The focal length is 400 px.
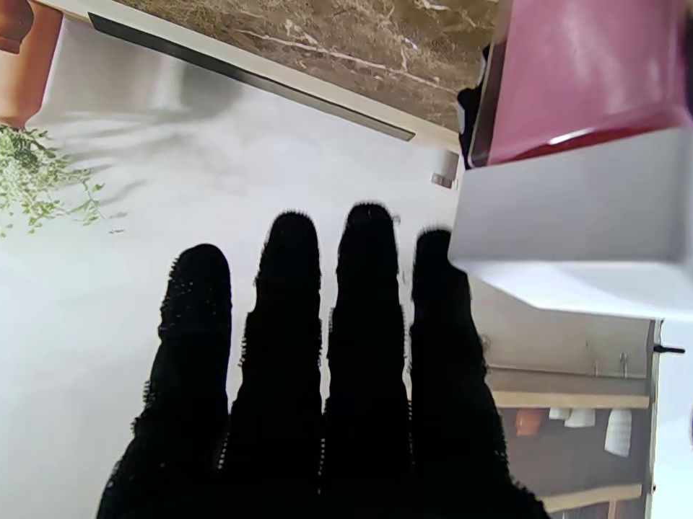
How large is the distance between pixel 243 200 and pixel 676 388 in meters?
1.037

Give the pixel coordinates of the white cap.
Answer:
(601, 223)

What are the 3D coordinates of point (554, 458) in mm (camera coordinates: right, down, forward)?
(411, 393, 757)

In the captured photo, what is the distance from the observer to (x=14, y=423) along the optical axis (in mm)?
472

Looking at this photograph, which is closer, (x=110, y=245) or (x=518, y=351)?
(x=110, y=245)

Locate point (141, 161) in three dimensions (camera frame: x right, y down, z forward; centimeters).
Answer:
(-26.9, -12.9, 52.9)

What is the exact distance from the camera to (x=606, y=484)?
811 mm

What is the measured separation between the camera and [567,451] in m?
0.770

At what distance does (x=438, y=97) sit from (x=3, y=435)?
671 millimetres

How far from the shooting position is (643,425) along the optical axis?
87.2 cm

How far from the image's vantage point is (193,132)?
55.6cm

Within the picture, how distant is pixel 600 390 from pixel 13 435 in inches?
39.23

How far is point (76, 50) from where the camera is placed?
19.74 inches

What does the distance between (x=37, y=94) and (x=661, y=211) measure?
62.7 centimetres

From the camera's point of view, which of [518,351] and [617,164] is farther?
[518,351]

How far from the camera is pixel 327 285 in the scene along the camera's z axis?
0.629 m

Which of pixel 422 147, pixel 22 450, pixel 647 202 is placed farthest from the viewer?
pixel 422 147

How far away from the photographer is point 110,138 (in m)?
0.515
